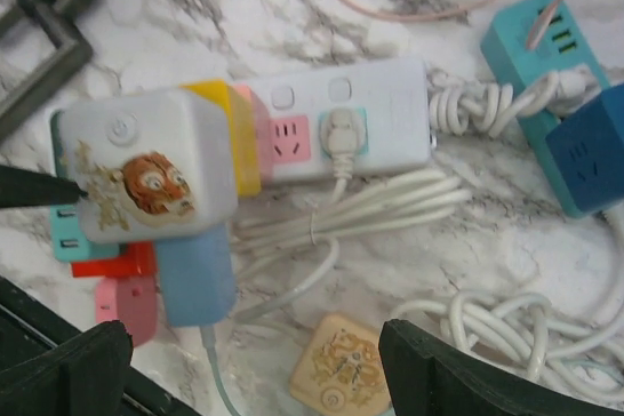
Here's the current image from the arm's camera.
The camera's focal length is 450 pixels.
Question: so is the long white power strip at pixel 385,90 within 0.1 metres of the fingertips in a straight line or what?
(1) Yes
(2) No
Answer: (2)

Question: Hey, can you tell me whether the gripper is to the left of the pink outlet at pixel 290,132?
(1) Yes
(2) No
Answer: (1)

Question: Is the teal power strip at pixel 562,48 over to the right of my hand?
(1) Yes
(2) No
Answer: (1)

